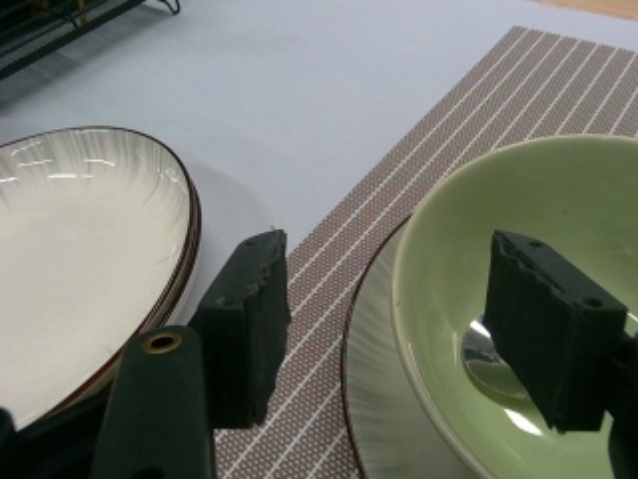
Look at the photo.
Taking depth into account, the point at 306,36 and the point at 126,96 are 15.2 cm apart.
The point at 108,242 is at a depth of 23.3 cm.
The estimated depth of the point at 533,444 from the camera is 14.1 cm.
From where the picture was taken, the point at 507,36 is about 31.7 cm away.
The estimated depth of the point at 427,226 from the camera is 13.6 cm.
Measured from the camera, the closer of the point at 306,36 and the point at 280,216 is the point at 280,216.
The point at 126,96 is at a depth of 34.9 cm.
